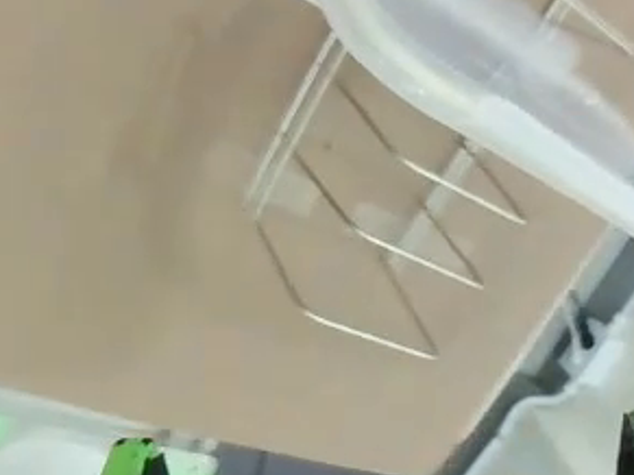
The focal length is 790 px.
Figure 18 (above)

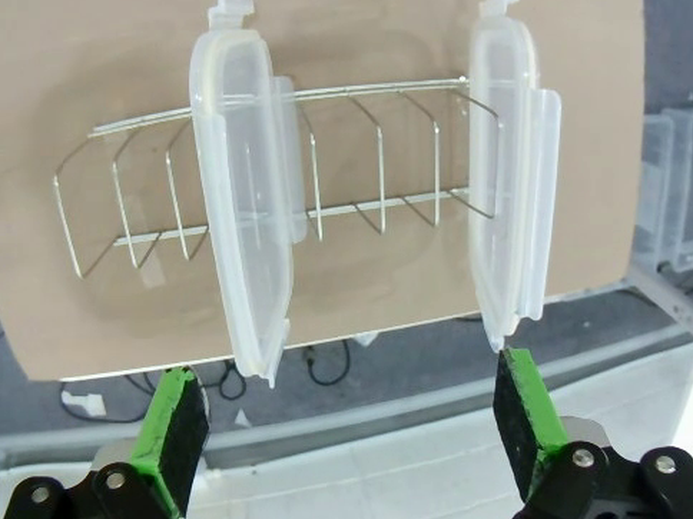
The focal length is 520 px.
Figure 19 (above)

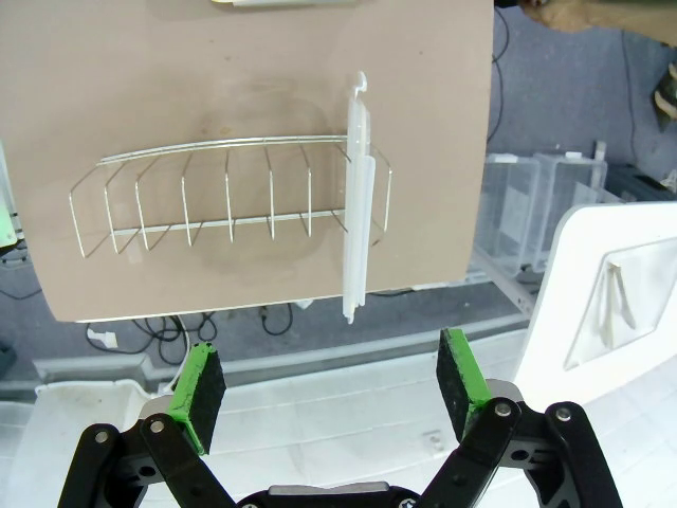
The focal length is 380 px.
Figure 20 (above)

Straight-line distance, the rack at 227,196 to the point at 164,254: 11 centimeters.
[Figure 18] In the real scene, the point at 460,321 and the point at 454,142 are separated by 11 centimeters, point to point.
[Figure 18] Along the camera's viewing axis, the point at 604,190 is 23 centimeters out.
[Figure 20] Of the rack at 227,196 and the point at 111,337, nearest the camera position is the rack at 227,196.
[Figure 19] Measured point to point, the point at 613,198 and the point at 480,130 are 17 centimeters apart.
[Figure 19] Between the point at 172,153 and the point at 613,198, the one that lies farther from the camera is the point at 613,198.
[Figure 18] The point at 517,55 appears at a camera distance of 37 centimeters.
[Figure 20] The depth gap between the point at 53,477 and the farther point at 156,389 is 53 centimeters.
